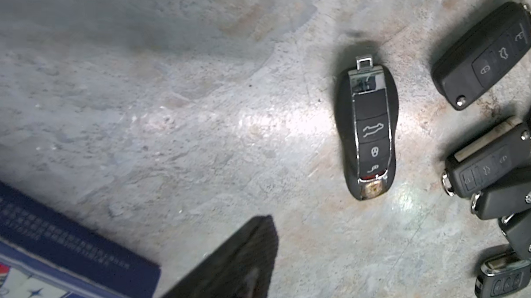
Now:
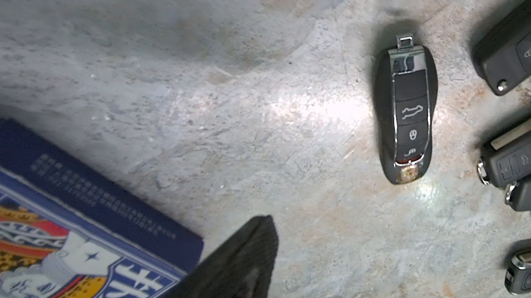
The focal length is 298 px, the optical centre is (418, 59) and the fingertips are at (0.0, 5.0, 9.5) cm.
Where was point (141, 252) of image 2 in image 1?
[90, 285]
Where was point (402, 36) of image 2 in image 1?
[361, 57]
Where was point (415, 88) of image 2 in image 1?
[375, 107]
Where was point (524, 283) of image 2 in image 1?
[493, 290]
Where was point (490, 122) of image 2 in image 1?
[454, 135]
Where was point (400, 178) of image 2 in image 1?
[364, 194]
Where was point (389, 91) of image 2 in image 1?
[350, 110]
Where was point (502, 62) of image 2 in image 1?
[460, 78]
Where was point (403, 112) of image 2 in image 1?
[364, 130]
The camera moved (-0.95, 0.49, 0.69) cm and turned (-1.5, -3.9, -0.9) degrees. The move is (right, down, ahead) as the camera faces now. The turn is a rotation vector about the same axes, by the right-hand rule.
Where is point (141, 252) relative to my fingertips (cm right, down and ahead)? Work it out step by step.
Same point in image 1: (90, 285)
Lens distortion: small
With the camera's turn undone = (90, 285) rotated by (1.5, 3.9, 0.9) degrees = (134, 254)
Parallax in x = 134 − 141 = -7 px, too small to triangulate
Depth by eye ≈ 12.1 cm
Right of the camera ≈ -11.3 cm
Down from the camera ≈ 7.4 cm
From the fingertips = (right, down, depth) − fingertips = (-11.3, 7.4, 12.1) − (0.0, 5.0, 9.5) = (-11.3, 2.4, 2.6) cm
Between the fingers? no
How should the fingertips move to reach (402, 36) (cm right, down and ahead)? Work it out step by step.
Same point in image 1: (361, 57)
Lens distortion: small
With the camera's turn undone = (361, 57) rotated by (1.5, 3.9, 0.9) degrees = (382, 49)
Parallax in x = 382 − 402 = -20 px
Pixels from centre = 382 − 418 = -36 px
Depth = (focal length × move right − pixels from centre × move ahead) / parallax = (298 × (-0.95) − (-36) × 0.69) / (-20) = (-283.1 − (-24.84)) / (-20) = -258.26 / (-20) = 12.9 cm
Right of the camera = (x − centre x) × depth / focal length = (402 − 418) × 12.9 / 298 = -0.7 cm
Down from the camera = (y − centre y) × depth / focal length = (36 − 59) × 12.9 / 298 = -1.0 cm
From the fingertips = (right, down, depth) − fingertips = (-0.7, -1.0, 12.9) − (0.0, 5.0, 9.5) = (-0.7, -6.0, 3.4) cm
Between the fingers? no
